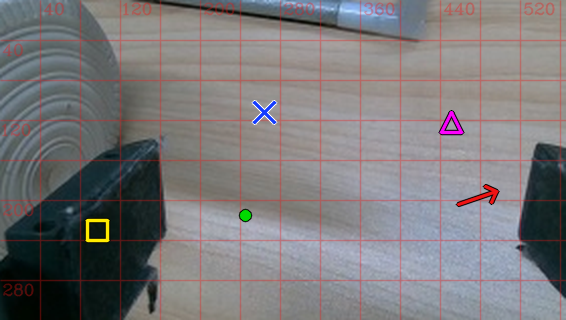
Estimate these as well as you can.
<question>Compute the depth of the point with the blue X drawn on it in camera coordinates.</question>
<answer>16.8 cm.</answer>
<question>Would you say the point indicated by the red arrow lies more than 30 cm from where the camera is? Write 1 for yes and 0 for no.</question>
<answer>0</answer>
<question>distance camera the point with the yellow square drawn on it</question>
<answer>7.2 cm.</answer>
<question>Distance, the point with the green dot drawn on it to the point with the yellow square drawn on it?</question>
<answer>7.7 cm.</answer>
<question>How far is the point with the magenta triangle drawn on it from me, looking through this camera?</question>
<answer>15.9 cm.</answer>
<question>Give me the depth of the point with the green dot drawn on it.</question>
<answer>14.7 cm.</answer>
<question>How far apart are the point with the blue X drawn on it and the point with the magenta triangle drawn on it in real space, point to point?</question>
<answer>7.0 cm.</answer>
